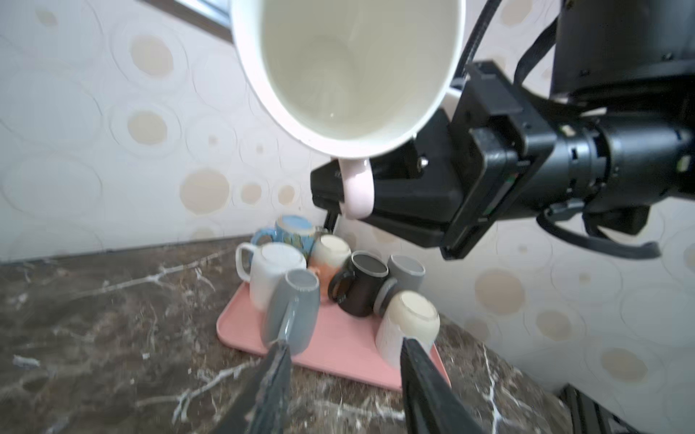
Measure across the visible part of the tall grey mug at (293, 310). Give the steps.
Physical size ~ 7.2 cm
Edges: (269, 303), (317, 317)
Apparent size = sqrt((317 - 269)**2 + (317 - 303)**2) = 50 px
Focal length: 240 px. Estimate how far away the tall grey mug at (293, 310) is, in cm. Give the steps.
Distance from the camera = focal length * physical size / apparent size = 240 * 7.2 / 50 = 34.6 cm
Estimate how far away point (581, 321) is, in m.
0.49
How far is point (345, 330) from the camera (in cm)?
44.3
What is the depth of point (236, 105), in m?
0.53
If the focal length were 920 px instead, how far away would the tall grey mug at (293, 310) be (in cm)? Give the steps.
Distance from the camera = focal length * physical size / apparent size = 920 * 7.2 / 50 = 132.5 cm
